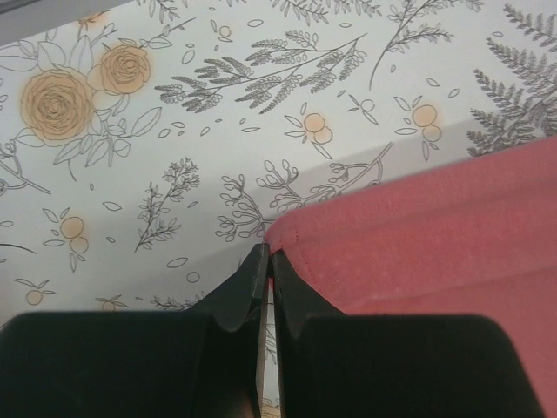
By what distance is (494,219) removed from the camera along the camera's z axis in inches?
6.48

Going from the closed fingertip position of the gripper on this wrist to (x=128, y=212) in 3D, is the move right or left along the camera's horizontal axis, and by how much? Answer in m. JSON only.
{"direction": "left", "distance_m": 0.074}

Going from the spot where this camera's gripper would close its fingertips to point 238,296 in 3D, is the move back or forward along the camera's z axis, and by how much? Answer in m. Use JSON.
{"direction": "back", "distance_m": 0.061}

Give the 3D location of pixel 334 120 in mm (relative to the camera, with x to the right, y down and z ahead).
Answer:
(33, -48, 178)

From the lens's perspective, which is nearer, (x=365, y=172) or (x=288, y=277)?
(x=288, y=277)

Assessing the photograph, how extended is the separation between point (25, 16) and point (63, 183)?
0.300ft

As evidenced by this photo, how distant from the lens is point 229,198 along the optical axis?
0.178m

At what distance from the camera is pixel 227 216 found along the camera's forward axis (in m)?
0.178

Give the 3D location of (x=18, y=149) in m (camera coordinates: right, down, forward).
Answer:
(-0.134, -0.033, 0.179)

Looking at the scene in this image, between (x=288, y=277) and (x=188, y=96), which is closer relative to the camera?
(x=288, y=277)

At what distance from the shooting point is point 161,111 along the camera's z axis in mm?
179

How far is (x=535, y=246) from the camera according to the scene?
0.165 m

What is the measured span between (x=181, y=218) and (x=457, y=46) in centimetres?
17.0

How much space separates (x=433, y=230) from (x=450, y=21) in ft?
0.363

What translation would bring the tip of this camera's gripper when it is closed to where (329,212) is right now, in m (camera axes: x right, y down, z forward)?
(0.030, -0.018, 0.018)

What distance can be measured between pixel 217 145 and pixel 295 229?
0.196ft

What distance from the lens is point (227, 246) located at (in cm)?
17.8

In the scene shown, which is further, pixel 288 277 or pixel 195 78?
pixel 195 78

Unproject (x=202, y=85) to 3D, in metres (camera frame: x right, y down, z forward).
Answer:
(-0.036, -0.066, 0.178)

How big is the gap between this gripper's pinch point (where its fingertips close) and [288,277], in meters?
0.047

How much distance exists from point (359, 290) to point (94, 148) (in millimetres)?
155

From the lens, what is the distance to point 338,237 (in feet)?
0.549

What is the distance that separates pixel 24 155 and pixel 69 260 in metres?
0.061

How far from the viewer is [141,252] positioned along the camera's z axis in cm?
17.8

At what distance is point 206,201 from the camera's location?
178mm
